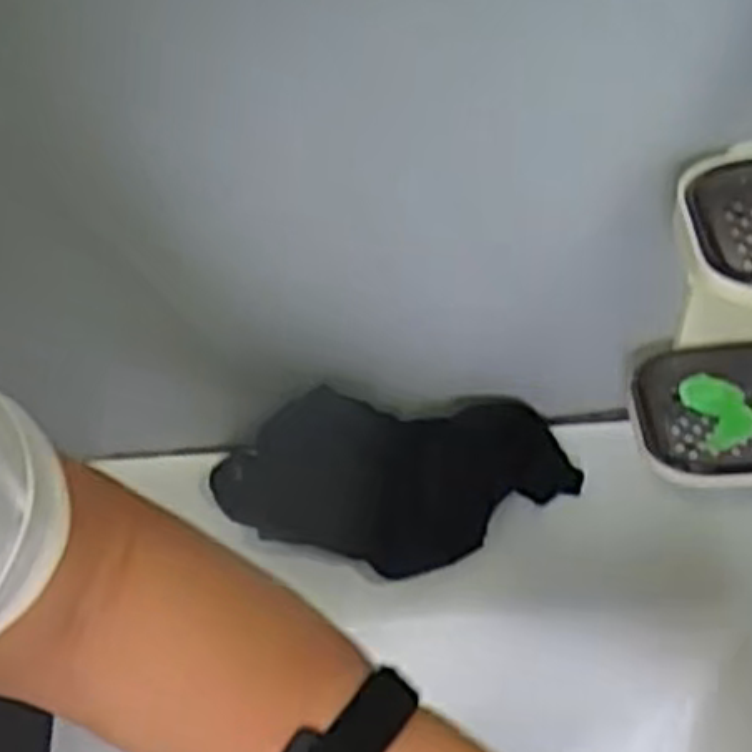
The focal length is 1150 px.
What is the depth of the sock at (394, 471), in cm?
64.3
